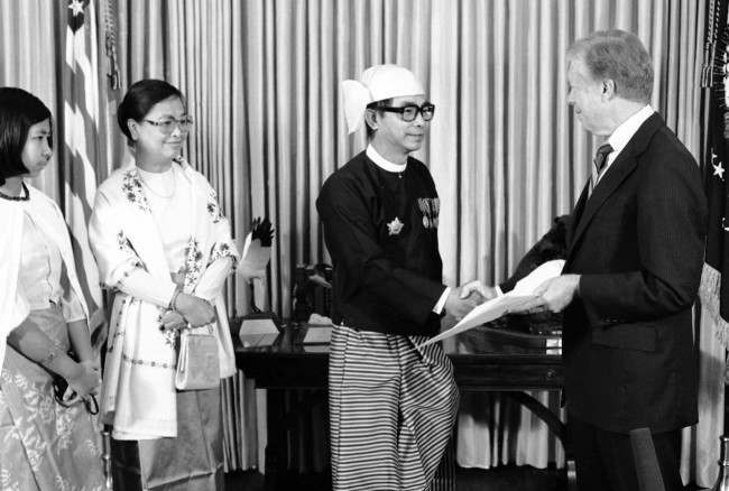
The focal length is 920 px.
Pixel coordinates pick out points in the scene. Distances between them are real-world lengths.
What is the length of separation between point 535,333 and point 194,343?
4.24ft

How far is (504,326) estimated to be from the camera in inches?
138

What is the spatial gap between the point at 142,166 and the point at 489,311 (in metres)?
1.31

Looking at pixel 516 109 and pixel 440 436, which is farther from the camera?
pixel 516 109

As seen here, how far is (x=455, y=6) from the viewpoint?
371 cm

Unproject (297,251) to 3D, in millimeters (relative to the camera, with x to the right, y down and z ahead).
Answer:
(-279, 26, 3857)

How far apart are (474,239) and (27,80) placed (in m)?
1.84

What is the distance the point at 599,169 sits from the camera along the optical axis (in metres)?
2.04

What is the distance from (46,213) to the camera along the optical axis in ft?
8.27

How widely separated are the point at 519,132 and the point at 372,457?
1.65 metres

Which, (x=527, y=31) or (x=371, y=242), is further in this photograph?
(x=527, y=31)

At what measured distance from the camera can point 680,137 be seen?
3.64 meters

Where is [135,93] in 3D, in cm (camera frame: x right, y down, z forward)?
(-69, -46, 278)

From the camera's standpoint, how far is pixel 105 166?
3234mm

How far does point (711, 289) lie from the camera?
123 inches

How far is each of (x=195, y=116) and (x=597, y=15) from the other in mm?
1667

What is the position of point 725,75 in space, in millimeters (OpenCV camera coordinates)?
(1193, -562, 3057)

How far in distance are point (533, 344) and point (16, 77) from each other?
2.13 meters

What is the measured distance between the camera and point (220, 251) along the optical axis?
2922 millimetres

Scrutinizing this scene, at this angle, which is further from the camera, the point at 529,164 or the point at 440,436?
the point at 529,164

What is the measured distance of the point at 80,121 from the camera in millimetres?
3094
